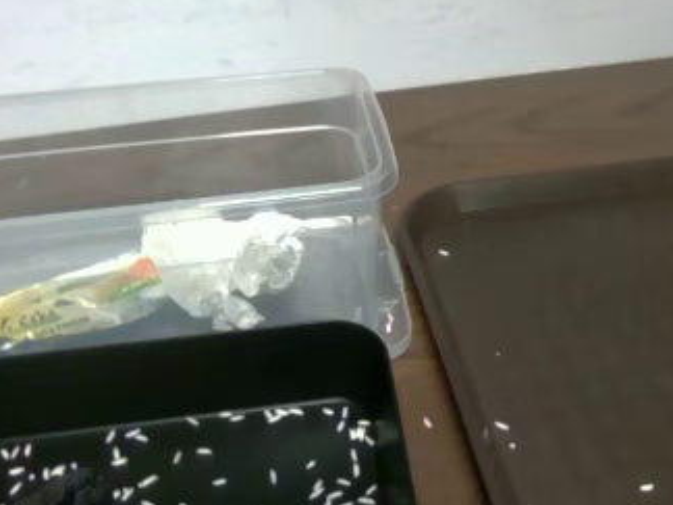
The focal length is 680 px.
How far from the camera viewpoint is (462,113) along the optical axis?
564 millimetres

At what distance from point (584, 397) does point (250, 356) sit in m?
0.154

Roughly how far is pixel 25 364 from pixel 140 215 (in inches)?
3.34

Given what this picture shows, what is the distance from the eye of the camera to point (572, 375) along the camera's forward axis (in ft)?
1.033

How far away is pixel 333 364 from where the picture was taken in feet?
1.002

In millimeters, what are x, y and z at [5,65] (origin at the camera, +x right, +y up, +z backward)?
(-257, 146, -553)

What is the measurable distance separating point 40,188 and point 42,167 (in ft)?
0.044

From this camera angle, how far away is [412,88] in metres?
0.613

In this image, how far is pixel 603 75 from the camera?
61.2 centimetres

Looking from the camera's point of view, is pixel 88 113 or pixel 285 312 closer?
pixel 285 312

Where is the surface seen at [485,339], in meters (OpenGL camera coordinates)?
(0.076, -0.045, -0.339)

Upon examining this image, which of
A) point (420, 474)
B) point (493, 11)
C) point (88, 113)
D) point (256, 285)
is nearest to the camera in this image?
point (420, 474)

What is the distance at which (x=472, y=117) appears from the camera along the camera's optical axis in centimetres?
55.9

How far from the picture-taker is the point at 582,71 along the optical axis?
0.624m

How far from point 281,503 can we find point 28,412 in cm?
12.3

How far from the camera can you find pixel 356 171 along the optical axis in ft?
1.280

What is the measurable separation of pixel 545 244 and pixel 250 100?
0.193 metres

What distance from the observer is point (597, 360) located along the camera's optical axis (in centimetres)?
32.1

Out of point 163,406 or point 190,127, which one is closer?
point 163,406

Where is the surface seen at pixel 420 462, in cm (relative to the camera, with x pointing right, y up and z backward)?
(3.6, -8.9, -28.3)

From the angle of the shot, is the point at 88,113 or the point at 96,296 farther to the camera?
the point at 88,113

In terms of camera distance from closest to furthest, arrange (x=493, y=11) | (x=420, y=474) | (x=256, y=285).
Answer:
(x=420, y=474), (x=256, y=285), (x=493, y=11)
